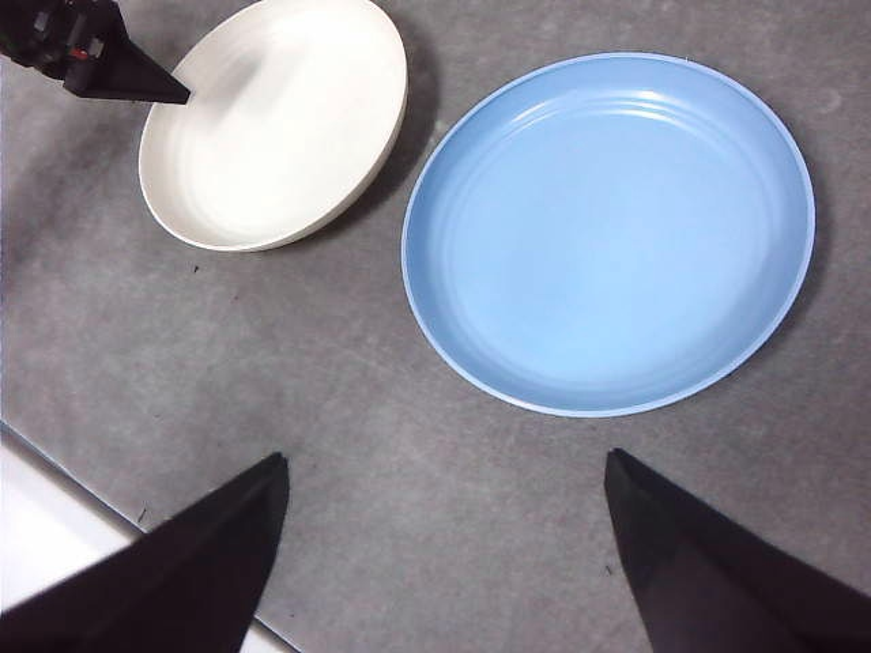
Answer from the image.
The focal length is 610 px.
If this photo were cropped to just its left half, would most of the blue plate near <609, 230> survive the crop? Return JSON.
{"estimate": "no"}
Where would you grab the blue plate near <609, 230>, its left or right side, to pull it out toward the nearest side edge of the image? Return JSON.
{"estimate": "right"}
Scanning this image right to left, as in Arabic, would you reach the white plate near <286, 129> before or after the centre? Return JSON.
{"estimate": "after"}
